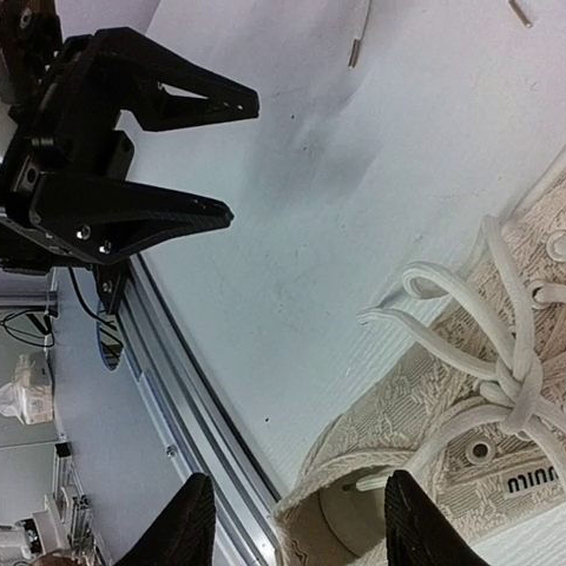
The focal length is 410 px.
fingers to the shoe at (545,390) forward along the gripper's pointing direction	1.2 centimeters.
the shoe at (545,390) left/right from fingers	Right: 6.6 centimeters.
